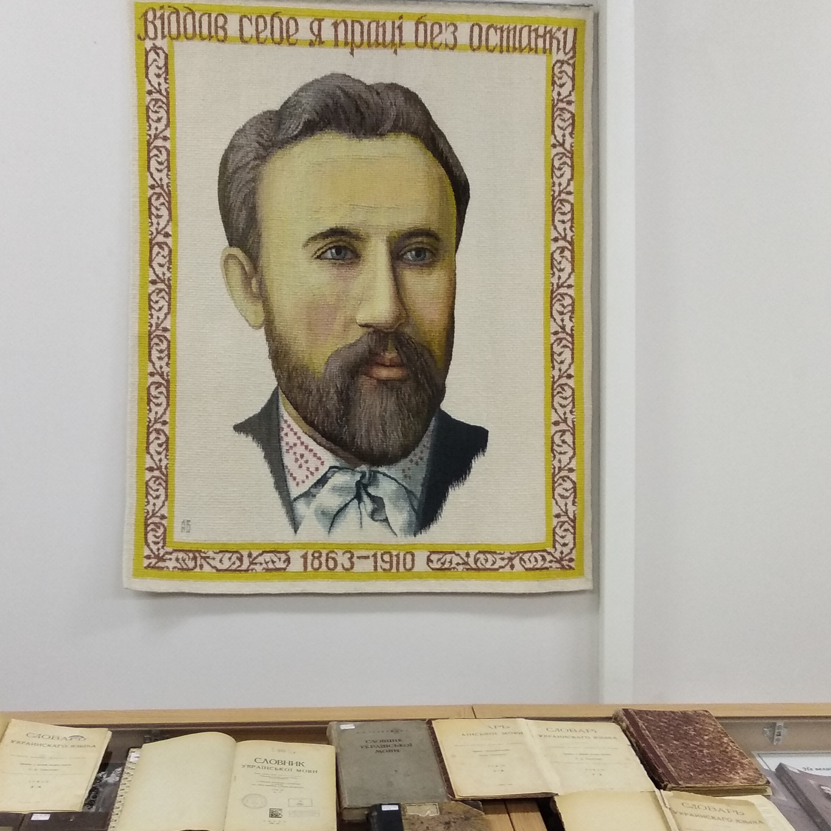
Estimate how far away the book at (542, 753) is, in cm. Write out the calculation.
Edges: (443, 760), (640, 760)
True span ≈ 34.5 cm
Span in pixels = 640 - 443 = 197 px
Focal length ≈ 1050 px
Depth = focal length × true span / span in pixels = 1050 × 34.5 / 197 = 183.9 cm
